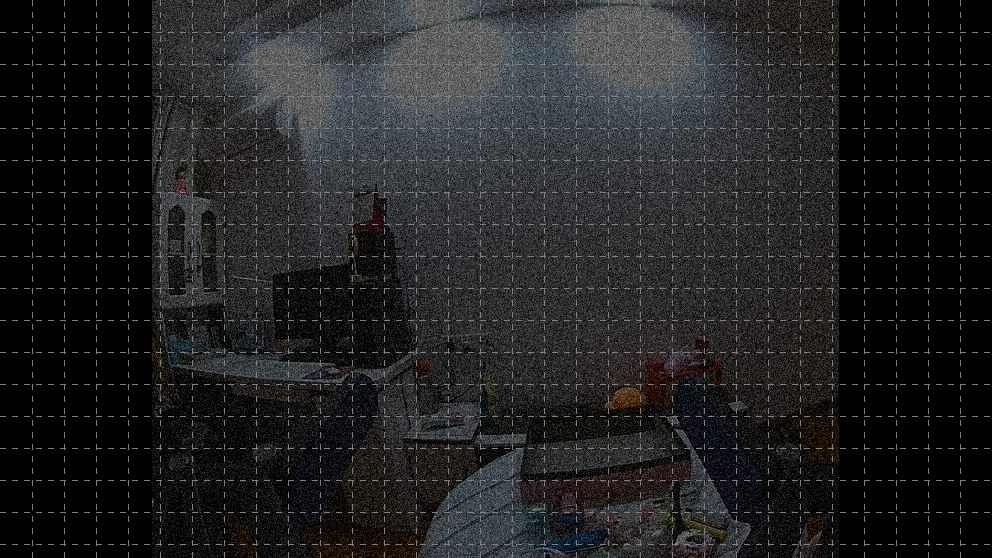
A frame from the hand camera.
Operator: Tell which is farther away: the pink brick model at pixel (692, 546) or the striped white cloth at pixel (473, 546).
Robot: The striped white cloth.
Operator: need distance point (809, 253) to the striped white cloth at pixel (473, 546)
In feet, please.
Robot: ~7.0 feet.
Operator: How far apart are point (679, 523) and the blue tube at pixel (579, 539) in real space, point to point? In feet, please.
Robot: ~0.4 feet.
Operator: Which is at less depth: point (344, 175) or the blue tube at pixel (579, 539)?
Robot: The blue tube at pixel (579, 539).
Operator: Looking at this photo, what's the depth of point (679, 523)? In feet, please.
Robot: ~1.1 feet.
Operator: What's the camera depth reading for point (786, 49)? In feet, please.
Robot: ~4.6 feet.
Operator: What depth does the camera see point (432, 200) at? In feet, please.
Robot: ~5.6 feet.
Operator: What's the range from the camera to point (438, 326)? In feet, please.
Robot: ~5.7 feet.
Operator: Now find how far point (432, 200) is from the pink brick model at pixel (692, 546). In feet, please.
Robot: ~5.5 feet.
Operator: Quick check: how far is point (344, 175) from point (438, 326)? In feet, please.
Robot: ~3.2 feet.
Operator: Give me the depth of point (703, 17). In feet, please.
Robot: ~4.9 feet.
